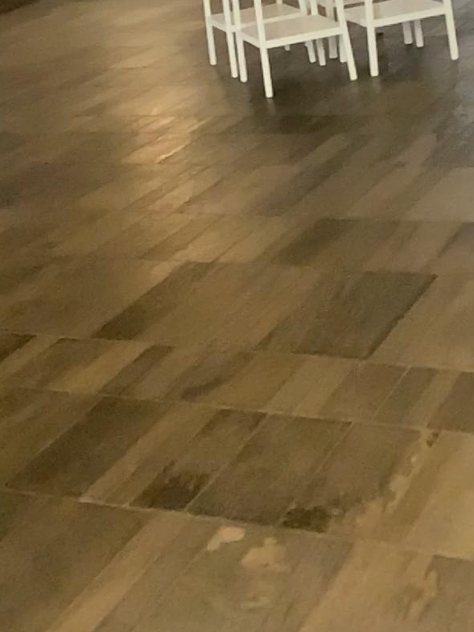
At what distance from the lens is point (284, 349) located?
3.53 m

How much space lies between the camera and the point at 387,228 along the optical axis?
14.1 ft

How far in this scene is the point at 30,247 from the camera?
4560 mm

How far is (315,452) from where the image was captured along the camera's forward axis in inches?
118

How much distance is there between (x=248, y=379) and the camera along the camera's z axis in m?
3.40

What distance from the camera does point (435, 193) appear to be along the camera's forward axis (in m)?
4.56

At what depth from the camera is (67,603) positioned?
2.61 meters

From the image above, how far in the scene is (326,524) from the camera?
2.73 meters

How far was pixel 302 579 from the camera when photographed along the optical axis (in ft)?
8.45
